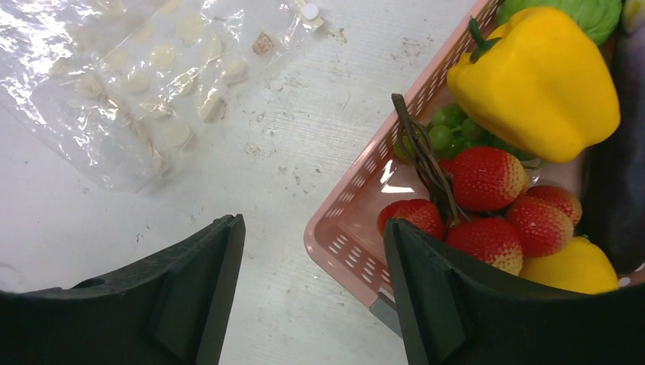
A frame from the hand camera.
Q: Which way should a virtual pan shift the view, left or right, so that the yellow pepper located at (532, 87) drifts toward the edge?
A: left
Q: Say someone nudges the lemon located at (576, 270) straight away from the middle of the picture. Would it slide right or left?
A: right
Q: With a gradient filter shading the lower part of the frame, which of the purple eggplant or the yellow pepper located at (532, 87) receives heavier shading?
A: the purple eggplant
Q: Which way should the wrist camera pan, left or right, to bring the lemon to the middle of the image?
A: right
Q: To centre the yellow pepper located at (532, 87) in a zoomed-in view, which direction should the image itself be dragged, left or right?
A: left
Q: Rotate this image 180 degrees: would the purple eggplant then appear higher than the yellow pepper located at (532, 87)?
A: yes
